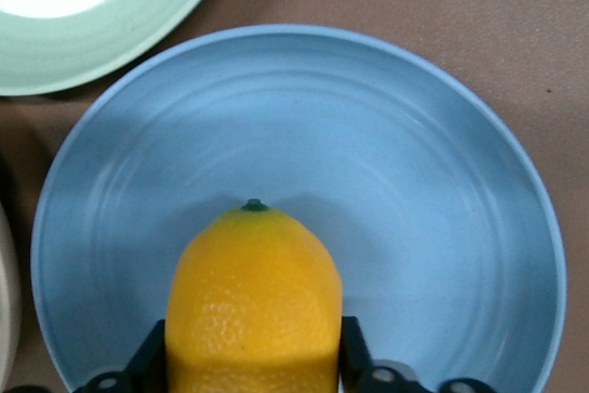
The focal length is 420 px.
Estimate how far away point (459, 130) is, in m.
0.140
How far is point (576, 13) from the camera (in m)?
0.148
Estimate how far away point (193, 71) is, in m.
0.144
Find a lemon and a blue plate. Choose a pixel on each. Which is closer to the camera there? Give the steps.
Lemon: at (255, 316), depth ≈ 12.0 cm
Blue plate: at (423, 193), depth ≈ 15.4 cm
Comparison: 12.0 < 15.4
Closer to the camera: lemon
